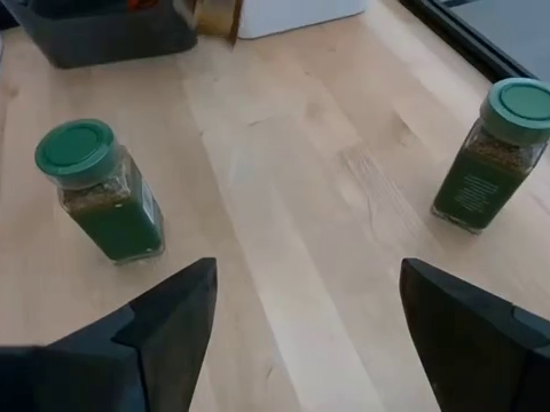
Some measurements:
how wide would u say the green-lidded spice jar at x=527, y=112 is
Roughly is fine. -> 4 cm
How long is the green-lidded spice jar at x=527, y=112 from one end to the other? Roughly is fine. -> 11 cm
